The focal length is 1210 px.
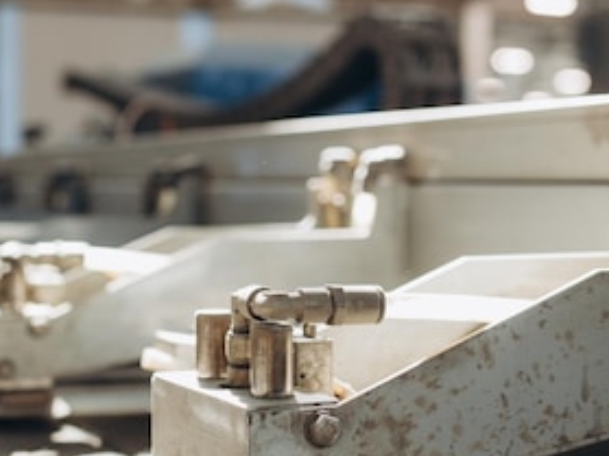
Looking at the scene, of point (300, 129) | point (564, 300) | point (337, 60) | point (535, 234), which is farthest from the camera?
point (337, 60)

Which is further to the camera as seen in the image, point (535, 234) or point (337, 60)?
point (337, 60)

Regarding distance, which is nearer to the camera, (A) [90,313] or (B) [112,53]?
(A) [90,313]

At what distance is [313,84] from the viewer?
396 cm

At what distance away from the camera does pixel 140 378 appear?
2.45m

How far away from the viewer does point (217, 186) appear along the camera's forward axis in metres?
2.88

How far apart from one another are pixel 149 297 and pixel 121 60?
904 cm

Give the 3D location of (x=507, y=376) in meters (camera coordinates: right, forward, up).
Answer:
(0.18, 1.08, -0.13)

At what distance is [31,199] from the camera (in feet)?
14.9

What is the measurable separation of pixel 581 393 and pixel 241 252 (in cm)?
86

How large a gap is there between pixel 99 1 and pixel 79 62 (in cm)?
56

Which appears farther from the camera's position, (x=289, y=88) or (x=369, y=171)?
(x=289, y=88)

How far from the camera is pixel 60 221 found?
9.43ft

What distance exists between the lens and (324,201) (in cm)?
220

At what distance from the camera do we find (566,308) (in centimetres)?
110

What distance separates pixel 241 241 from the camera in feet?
6.18

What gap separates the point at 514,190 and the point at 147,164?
5.17ft

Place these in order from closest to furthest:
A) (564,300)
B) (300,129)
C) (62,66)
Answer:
(564,300) → (300,129) → (62,66)

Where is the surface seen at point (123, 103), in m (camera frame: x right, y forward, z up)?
(-0.95, 6.27, 0.65)

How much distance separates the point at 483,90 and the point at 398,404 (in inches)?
95.0

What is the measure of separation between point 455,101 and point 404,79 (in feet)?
0.59

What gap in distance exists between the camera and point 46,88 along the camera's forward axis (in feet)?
33.1

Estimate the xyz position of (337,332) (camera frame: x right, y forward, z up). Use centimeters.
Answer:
(3, 123, -11)
